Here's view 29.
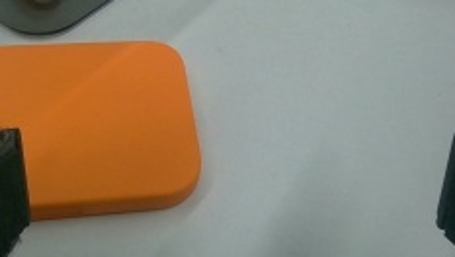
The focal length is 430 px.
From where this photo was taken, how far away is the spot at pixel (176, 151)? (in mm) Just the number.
151
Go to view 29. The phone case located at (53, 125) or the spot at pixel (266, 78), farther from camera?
spot at pixel (266, 78)
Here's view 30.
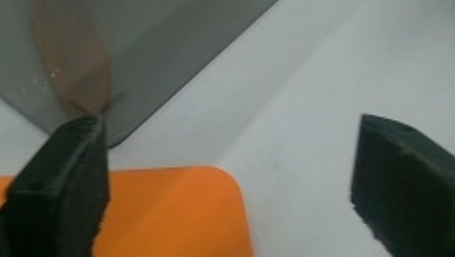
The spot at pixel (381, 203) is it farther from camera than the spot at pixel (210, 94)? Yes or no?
no
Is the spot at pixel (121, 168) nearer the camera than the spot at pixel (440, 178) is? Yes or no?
no
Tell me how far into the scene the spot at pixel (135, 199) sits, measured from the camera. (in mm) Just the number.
165
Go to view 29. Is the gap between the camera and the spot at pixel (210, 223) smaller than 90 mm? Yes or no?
no
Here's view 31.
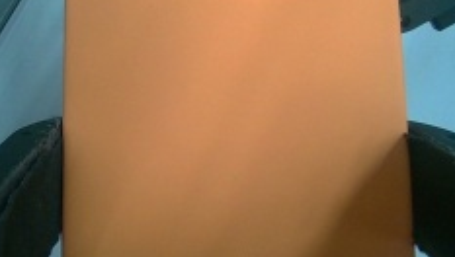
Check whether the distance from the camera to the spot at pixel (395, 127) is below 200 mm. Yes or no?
yes
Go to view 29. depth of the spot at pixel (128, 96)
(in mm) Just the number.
162
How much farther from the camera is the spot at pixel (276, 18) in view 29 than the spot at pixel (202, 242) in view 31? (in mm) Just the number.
138
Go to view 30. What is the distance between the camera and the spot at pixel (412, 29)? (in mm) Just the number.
268
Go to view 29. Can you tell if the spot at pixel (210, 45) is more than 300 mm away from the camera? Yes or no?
no
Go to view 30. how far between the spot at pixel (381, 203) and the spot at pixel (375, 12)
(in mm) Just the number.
214
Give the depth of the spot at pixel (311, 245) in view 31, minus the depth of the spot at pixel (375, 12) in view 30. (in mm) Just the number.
-191
